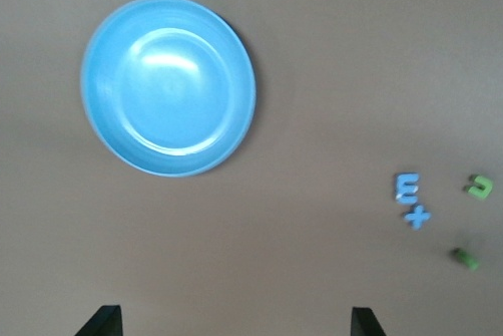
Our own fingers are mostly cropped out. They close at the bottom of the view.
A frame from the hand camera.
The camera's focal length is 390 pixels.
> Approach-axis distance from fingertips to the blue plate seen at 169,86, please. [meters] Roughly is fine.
0.30 m.
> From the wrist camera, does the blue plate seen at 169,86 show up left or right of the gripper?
Left.
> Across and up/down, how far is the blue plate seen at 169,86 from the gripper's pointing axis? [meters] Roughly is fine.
Left 0.10 m, up 0.15 m.
